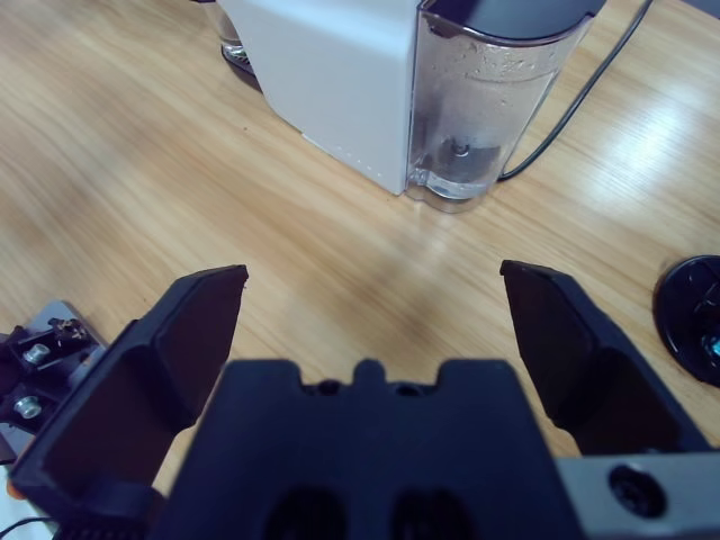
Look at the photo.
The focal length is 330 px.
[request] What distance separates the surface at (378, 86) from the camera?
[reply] 21.4 centimetres.
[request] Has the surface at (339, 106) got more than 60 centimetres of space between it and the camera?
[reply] No.
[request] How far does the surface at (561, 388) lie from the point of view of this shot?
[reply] 8.7 centimetres.
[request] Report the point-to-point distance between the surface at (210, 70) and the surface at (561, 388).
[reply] 46.6 centimetres.
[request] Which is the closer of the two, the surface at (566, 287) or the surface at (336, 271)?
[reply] The surface at (566, 287).
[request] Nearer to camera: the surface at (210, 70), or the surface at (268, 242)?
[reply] The surface at (268, 242).
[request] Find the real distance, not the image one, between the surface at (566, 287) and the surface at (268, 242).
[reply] 27.1 centimetres.
